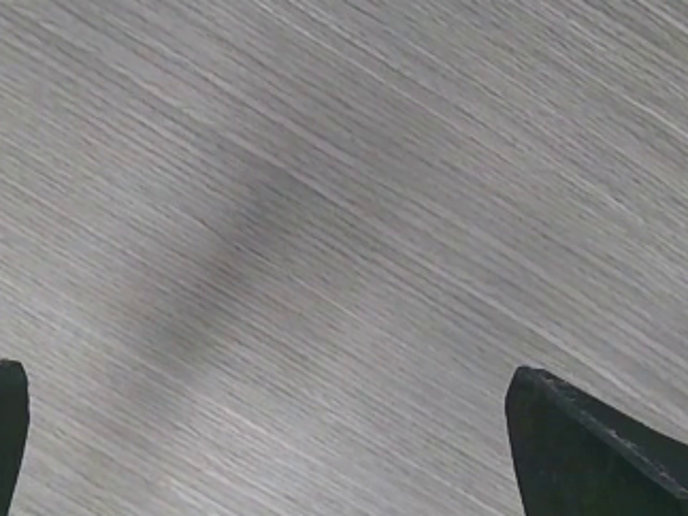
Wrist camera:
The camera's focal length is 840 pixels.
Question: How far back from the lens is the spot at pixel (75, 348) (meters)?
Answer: Maybe 0.289 m.

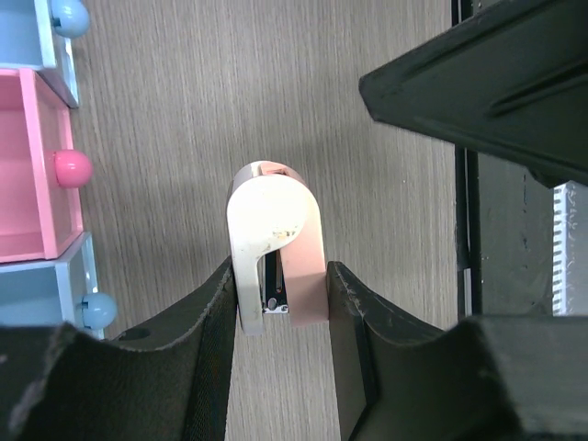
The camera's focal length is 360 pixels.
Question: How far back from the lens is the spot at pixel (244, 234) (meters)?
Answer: Maybe 0.117 m.

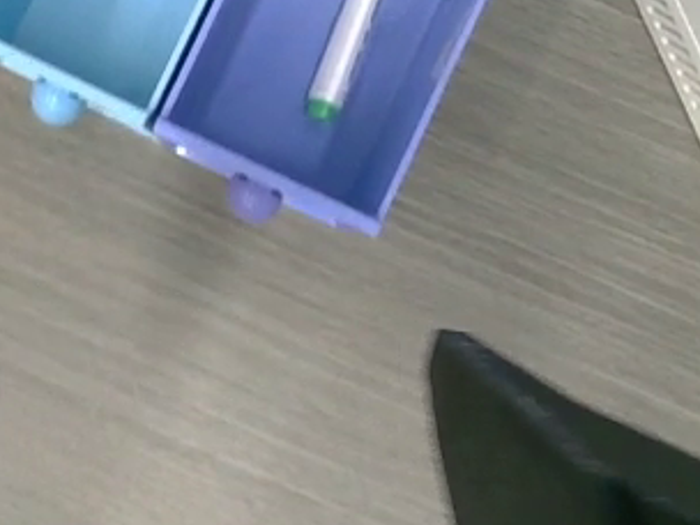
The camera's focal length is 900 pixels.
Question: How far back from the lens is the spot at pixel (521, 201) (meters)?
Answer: Maybe 0.353 m.

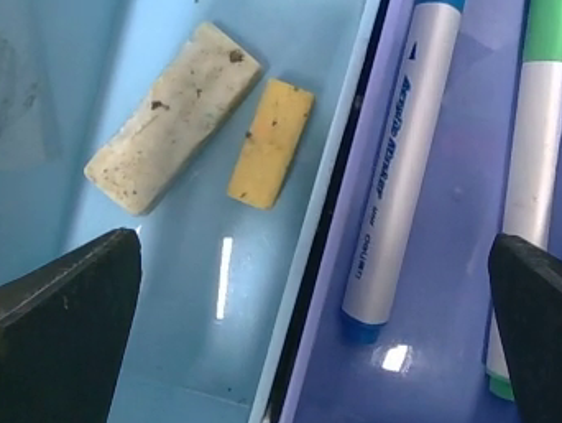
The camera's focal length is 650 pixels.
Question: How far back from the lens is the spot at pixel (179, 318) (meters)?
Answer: Maybe 0.191 m.

